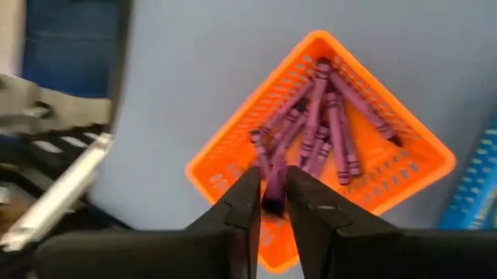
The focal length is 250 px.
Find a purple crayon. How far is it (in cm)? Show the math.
Location: (354, 98)
Edge pixels: (330, 74), (402, 145)
Size in the image = √((402 − 330)² + (145 − 74)²) = 101 px
Real size ≈ 7.7 cm
Distance from the camera = focal length × real size / size in the image = 250 × 7.7 / 101 = 19.1 cm
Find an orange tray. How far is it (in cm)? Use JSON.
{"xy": [402, 170], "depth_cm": 17.0}
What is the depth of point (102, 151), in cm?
32.2
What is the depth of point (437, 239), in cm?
3.4
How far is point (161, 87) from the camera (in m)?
0.279
